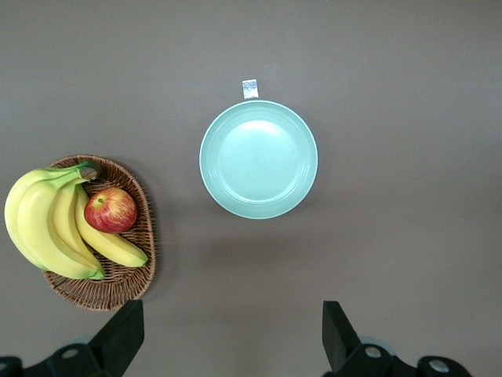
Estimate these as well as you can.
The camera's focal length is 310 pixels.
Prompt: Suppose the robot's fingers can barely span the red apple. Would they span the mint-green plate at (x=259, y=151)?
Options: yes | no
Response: no

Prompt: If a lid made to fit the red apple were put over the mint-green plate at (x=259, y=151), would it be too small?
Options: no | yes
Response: yes

